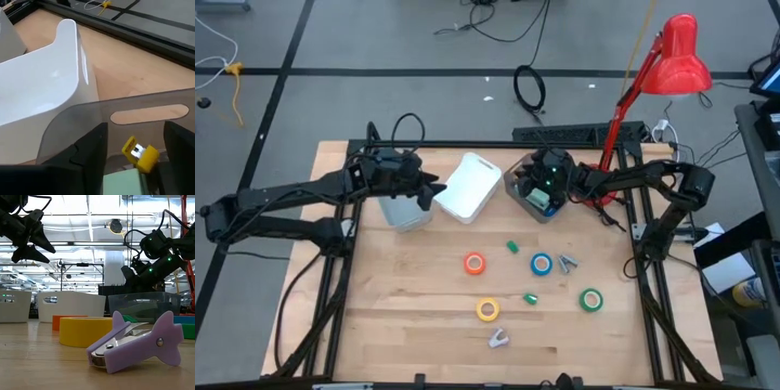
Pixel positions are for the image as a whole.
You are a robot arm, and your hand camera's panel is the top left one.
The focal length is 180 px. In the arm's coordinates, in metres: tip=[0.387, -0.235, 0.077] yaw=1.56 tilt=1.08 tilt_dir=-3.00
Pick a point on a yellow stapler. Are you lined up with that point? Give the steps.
Yellow stapler: pixel (140, 153)
Going straight down, the gripper lands at: (145, 151)
Error right in the image ≈ -0.004 m
Error up in the image ≈ -0.001 m
Image right, in the arm's axes = (cos(yaw), sin(yaw)) = (cos(1.56), sin(1.56)) = (0.011, 1.000)
Image up, in the arm's axes = (-sin(yaw), cos(yaw)) = (-1.000, 0.011)
Move = error right × image right + error up × image up = -0.004 × (0.011, 1.000) + (-0.001) × (-1.000, 0.011) = (0.001, -0.004) m
Target = tip + move = (0.387, -0.235) + (0.001, -0.004) = (0.388, -0.239) m
Length of the move = √(0.001² + (-0.004)²) = 0.004 m
Lined up (within 0.02 m)? 0.004 < 0.02, so yes
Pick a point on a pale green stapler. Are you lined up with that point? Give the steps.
Pale green stapler: pixel (121, 181)
Going straight down, the gripper lands at: (145, 151)
Error right in the image ≈ -0.020 m
Error up in the image ≈ -0.020 m
Image right, in the arm's axes = (cos(yaw), sin(yaw)) = (cos(1.56), sin(1.56)) = (0.011, 1.000)
Image up, in the arm's axes = (-sin(yaw), cos(yaw)) = (-1.000, 0.011)
Move = error right × image right + error up × image up = -0.020 × (0.011, 1.000) + (-0.020) × (-1.000, 0.011) = (0.020, -0.020) m
Target = tip + move = (0.387, -0.235) + (0.020, -0.020) = (0.407, -0.255) m
Length of the move = √(0.020² + (-0.020)²) = 0.028 m
Lined up (within 0.02 m)? 0.028 ≥ 0.02, so no
